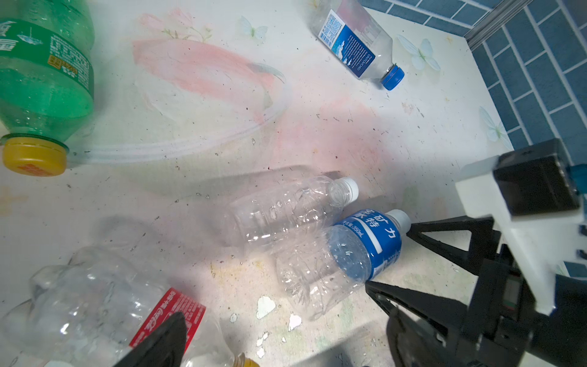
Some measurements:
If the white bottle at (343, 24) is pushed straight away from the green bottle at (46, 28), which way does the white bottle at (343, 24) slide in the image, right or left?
Right.

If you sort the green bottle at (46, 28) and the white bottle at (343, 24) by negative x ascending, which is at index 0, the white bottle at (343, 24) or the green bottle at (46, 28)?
The white bottle.

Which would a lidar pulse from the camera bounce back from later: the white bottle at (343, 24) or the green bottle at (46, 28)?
The white bottle.

